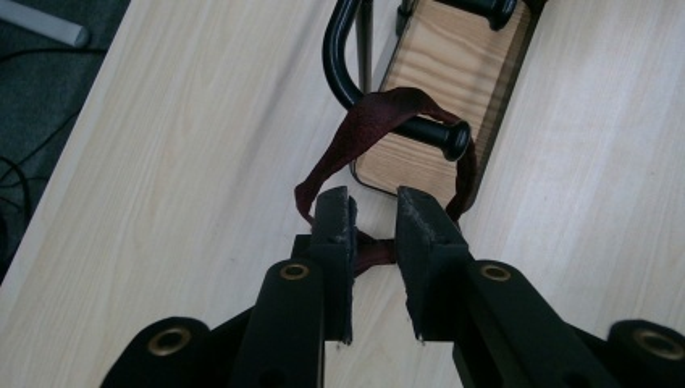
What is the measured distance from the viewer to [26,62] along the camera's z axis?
1240 millimetres

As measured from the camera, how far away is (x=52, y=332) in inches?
12.68

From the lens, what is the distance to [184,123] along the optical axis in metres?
0.327

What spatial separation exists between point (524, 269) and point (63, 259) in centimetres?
41.1

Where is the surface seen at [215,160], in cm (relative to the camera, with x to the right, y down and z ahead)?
(-11.6, -3.1, 32.0)

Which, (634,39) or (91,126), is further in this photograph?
(91,126)

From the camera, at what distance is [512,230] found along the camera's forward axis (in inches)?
11.14

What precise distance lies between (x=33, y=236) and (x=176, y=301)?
0.531ft

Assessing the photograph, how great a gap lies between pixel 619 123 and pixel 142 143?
1.366 ft

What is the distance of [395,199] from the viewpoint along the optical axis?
29.6 cm

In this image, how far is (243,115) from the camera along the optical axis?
1.053 ft

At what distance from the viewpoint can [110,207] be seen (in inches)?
12.90

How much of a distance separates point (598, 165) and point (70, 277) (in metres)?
0.474

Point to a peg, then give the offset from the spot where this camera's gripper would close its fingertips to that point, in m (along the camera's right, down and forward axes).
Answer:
(440, 138), offset (0.021, -0.025, -0.004)

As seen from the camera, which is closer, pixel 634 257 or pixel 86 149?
pixel 634 257

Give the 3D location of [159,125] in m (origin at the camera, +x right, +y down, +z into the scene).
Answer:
(-0.174, -0.065, 0.330)

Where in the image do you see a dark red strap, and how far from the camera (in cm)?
[367, 122], 11.1 cm

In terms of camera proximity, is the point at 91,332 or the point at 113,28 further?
the point at 113,28

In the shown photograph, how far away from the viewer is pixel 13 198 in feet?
3.932
